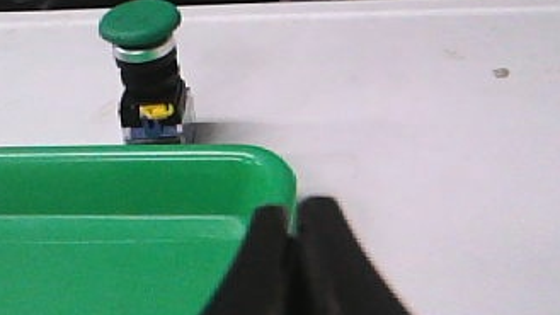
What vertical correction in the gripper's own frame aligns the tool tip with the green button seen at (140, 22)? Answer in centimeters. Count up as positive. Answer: -6.0
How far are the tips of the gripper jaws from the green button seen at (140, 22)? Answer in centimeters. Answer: 28.4
